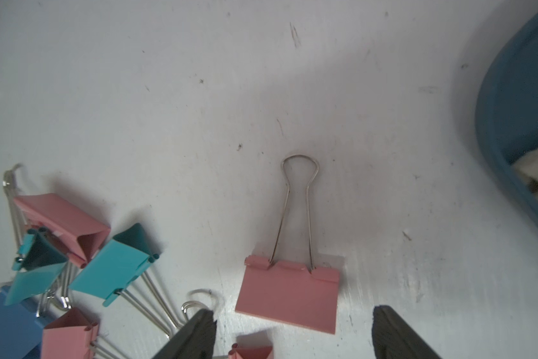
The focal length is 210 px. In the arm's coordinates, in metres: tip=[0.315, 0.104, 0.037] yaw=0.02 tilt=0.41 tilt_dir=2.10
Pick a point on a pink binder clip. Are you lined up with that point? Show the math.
Pink binder clip: pixel (288, 293)
Spot straight below the gripper: (289, 302)
Offset right in the image ≈ -0.001 m
Offset up in the image ≈ 0.002 m
Image right, in the arm's axes = (cos(yaw), sin(yaw)) = (cos(0.02), sin(0.02)) = (1.000, 0.020)
Image up, in the arm's axes = (-sin(yaw), cos(yaw)) = (-0.020, 1.000)
Move = offset right × image right + offset up × image up = -0.001 × (1.000, 0.020) + 0.002 × (-0.020, 1.000) = (-0.001, 0.002) m
Goal = tip + move = (0.315, 0.104) + (-0.001, 0.002) = (0.314, 0.106) m
Length of the move = √((-0.001)² + 0.002²) = 0.002 m
Lined up (within 0.02 m)? 0.002 < 0.02, so yes
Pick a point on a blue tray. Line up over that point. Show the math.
Blue tray: pixel (523, 110)
Spot straight below the gripper: (289, 302)
Offset right in the image ≈ 0.094 m
Offset up in the image ≈ 0.082 m
Image right, in the arm's axes = (cos(yaw), sin(yaw)) = (cos(0.02), sin(0.02)) = (1.000, 0.020)
Image up, in the arm's axes = (-sin(yaw), cos(yaw)) = (-0.020, 1.000)
Move = offset right × image right + offset up × image up = 0.094 × (1.000, 0.020) + 0.082 × (-0.020, 1.000) = (0.092, 0.084) m
Goal = tip + move = (0.315, 0.104) + (0.092, 0.084) = (0.407, 0.188) m
Length of the move = √(0.092² + 0.084²) = 0.125 m
Lined up before the move (within 0.02 m)? 0.125 ≥ 0.02, so no
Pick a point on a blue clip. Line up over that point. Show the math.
Blue clip: pixel (124, 259)
Spot straight below the gripper: (289, 302)
Offset right in the image ≈ -0.097 m
Offset up in the image ≈ 0.010 m
Image right, in the arm's axes = (cos(yaw), sin(yaw)) = (cos(0.02), sin(0.02)) = (1.000, 0.020)
Image up, in the arm's axes = (-sin(yaw), cos(yaw)) = (-0.020, 1.000)
Move = offset right × image right + offset up × image up = -0.097 × (1.000, 0.020) + 0.010 × (-0.020, 1.000) = (-0.097, 0.008) m
Goal = tip + move = (0.315, 0.104) + (-0.097, 0.008) = (0.218, 0.112) m
Length of the move = √((-0.097)² + 0.008²) = 0.097 m
Lined up before the move (within 0.02 m)? 0.097 ≥ 0.02, so no
